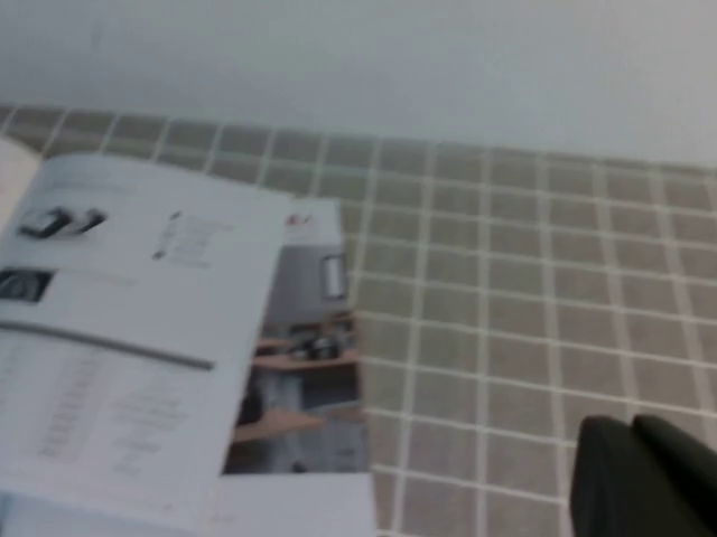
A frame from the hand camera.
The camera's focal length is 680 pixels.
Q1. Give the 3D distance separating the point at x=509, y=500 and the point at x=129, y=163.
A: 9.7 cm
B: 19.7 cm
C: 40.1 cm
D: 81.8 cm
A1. C

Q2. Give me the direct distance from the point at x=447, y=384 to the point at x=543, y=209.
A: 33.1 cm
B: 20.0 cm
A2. B

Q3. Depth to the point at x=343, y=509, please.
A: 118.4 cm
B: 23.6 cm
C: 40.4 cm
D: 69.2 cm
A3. C

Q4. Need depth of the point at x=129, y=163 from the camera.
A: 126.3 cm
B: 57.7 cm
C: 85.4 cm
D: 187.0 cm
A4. B

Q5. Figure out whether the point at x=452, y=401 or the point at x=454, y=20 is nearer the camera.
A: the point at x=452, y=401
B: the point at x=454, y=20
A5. A

